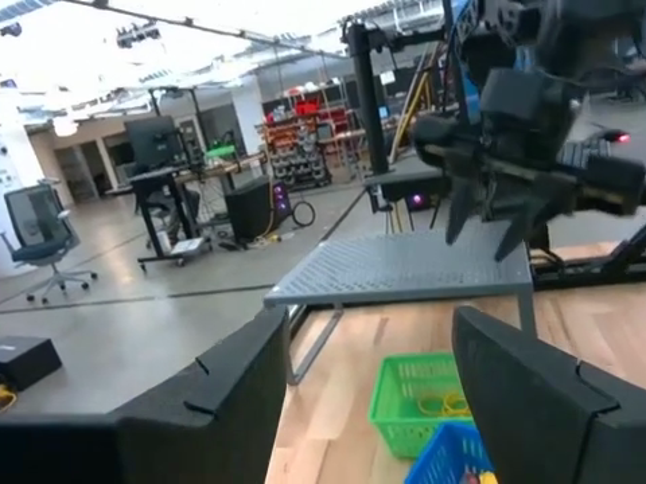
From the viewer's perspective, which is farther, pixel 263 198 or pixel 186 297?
pixel 263 198

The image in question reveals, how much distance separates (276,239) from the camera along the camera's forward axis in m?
4.908

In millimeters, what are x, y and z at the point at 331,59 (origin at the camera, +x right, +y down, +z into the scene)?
(106, -2184, 5229)

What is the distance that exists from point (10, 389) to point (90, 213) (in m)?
3.936

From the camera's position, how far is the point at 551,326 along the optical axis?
0.593 m

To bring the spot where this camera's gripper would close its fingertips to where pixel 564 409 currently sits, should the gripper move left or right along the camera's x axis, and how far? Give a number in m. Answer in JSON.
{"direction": "right", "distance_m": 0.023}

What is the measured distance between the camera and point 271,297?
1.847 feet

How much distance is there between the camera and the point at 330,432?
49.6 cm

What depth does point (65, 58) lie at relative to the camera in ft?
16.369

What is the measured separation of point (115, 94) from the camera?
17.185ft

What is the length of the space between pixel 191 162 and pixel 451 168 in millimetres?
4661

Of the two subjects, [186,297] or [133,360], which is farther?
[186,297]

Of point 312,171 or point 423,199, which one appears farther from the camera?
point 312,171

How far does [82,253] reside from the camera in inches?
215.61

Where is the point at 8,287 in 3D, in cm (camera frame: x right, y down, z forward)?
(-345.3, 49.6, 481.9)

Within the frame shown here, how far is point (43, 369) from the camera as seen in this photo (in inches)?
110.83

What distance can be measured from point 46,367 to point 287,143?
3.507 meters

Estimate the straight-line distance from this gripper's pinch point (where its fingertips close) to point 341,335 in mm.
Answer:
616

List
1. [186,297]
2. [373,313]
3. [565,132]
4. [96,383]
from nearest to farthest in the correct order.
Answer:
[565,132], [373,313], [96,383], [186,297]

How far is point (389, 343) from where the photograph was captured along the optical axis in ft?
2.131

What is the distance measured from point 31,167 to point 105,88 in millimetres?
1239

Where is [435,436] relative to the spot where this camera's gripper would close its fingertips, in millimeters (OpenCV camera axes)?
(85, 149, 264)

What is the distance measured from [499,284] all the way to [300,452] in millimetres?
282

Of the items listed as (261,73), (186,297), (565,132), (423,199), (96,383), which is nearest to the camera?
(565,132)

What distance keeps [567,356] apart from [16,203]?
4982 millimetres

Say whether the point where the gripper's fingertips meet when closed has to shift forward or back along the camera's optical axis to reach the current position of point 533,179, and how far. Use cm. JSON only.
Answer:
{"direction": "forward", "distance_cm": 24.8}

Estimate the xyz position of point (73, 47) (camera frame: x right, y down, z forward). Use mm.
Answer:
(-2813, -2191, 4952)
